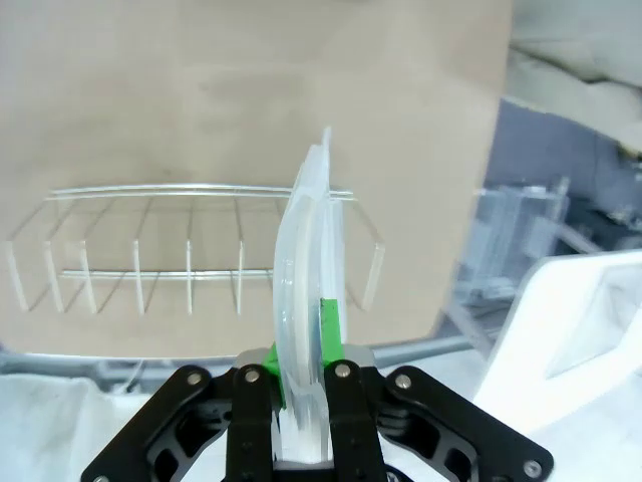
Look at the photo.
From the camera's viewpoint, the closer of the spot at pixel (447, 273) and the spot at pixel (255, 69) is the spot at pixel (255, 69).
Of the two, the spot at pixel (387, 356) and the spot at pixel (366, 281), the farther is the spot at pixel (387, 356).
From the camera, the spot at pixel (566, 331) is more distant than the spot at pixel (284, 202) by 10.7 inches.
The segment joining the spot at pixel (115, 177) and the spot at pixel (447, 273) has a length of 15.5 inches.
